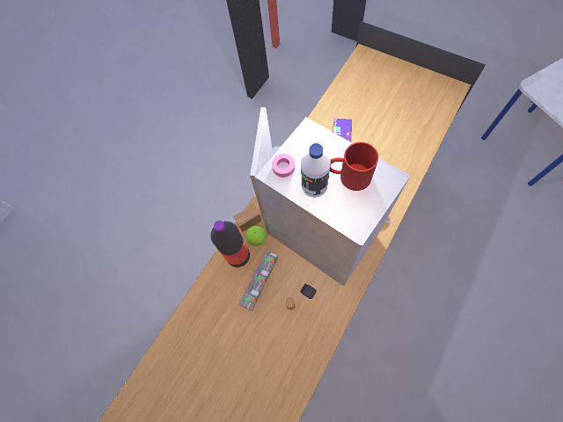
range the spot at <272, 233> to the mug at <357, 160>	50.0 centimeters.
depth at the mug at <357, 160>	88.8 centimeters.
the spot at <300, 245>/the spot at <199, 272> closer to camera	The spot at <300, 245>.
